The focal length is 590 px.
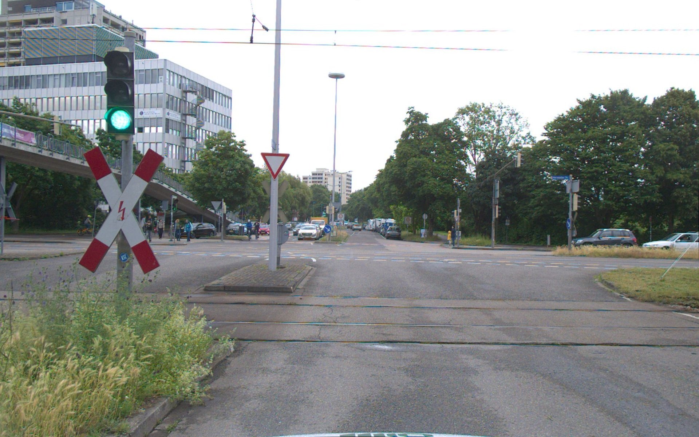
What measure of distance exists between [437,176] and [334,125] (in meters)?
17.5

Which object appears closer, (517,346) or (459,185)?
(517,346)

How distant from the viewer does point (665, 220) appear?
56193 mm

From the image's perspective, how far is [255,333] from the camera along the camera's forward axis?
8.34 m

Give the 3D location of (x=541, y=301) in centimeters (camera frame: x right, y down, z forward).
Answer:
(404, 179, 1275)

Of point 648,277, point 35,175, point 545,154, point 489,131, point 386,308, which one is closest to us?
point 386,308

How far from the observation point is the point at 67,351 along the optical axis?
4.98m

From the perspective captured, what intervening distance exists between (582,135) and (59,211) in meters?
52.0

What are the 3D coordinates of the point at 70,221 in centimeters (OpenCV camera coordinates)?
(-3009, 68, 6217)

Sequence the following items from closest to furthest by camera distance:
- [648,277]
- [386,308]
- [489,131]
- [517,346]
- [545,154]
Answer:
[517,346] → [386,308] → [648,277] → [545,154] → [489,131]

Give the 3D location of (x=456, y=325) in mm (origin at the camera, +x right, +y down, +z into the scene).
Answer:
(1626, 1688, 9438)

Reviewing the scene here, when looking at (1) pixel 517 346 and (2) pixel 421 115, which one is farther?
(2) pixel 421 115

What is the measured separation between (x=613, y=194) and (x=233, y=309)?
46.7 meters

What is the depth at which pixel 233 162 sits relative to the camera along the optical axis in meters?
50.3

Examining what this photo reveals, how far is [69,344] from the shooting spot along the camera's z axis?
513 centimetres

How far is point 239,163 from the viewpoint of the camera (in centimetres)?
5031

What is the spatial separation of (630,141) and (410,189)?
25.7 meters

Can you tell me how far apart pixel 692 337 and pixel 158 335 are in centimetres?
766

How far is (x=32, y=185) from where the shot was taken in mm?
60799

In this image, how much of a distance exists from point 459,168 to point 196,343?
201ft

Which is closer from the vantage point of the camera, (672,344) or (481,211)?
(672,344)

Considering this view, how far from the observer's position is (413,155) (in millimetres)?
66050

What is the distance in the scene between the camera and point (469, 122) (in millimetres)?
72449
